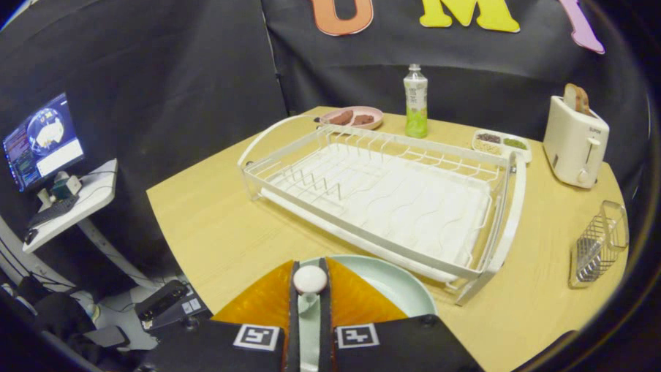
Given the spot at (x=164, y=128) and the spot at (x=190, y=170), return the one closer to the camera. The spot at (x=190, y=170)
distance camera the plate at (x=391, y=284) 0.225 m
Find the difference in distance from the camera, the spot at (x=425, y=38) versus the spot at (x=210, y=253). 0.297 m
